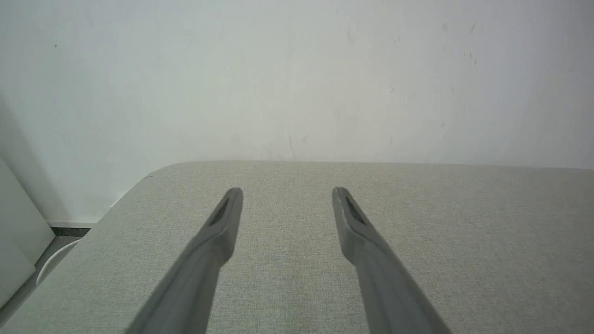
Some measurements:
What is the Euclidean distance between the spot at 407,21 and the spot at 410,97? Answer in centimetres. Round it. 16 centimetres.
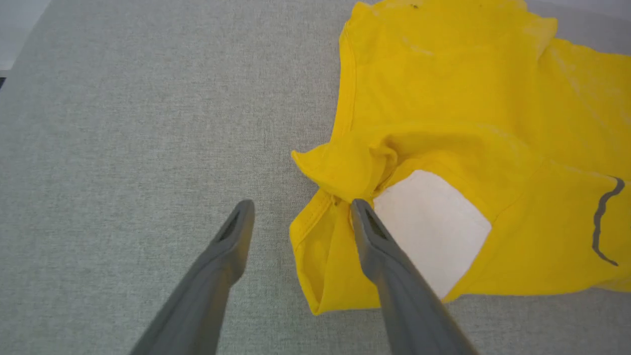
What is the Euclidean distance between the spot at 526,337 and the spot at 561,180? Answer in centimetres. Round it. 10 centimetres.
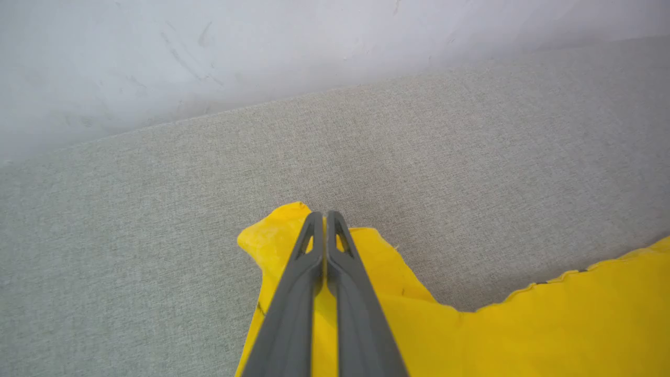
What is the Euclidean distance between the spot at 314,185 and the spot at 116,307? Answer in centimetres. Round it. 16 centimetres.
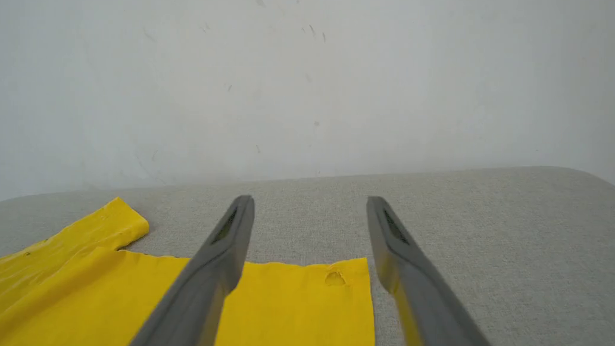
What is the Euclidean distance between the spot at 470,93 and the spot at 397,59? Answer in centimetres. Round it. 15 centimetres.
